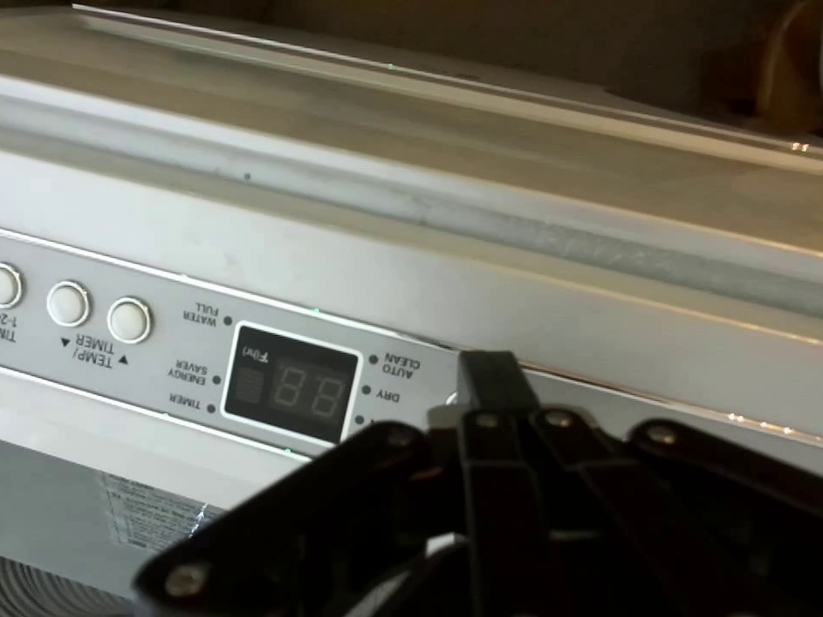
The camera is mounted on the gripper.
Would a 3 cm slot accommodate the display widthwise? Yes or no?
No
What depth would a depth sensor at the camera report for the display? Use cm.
About 20.1 cm
